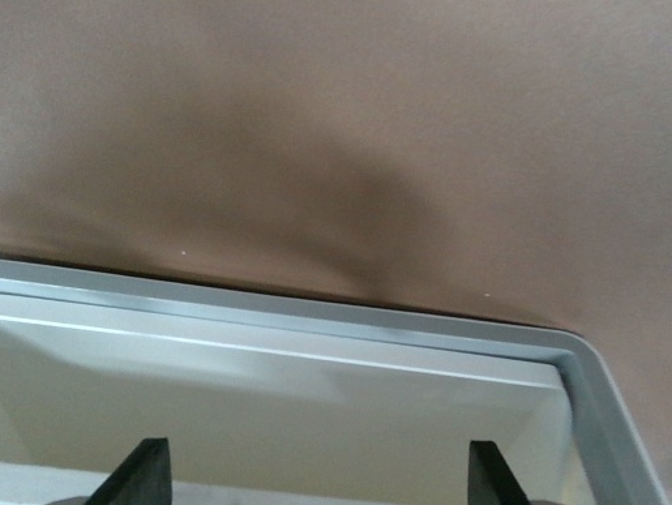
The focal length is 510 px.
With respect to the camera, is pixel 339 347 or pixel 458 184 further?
pixel 339 347

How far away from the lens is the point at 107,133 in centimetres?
17.7

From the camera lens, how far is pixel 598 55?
0.478 feet

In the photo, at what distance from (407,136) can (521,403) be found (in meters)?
0.12

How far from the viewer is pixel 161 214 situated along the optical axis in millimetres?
196

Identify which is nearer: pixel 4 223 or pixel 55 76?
pixel 55 76

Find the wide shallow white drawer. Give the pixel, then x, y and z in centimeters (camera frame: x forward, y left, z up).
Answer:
(257, 389), at (21.4, 3.3, -5.9)

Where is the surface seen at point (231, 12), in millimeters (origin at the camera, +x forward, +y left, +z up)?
(150, 30, 69)

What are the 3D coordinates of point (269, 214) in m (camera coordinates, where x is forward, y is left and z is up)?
(0.191, 0.025, 0.014)

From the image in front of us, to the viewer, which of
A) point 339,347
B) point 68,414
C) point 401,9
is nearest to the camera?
point 401,9

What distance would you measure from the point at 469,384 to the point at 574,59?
123 mm

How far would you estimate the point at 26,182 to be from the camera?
19.3 cm

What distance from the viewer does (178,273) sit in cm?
21.4

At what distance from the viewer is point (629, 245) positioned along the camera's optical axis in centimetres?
18.4

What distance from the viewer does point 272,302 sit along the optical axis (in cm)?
20.5

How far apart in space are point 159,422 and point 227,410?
0.04 meters

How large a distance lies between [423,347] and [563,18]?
12.4 cm

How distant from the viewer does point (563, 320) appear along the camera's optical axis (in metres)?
0.21
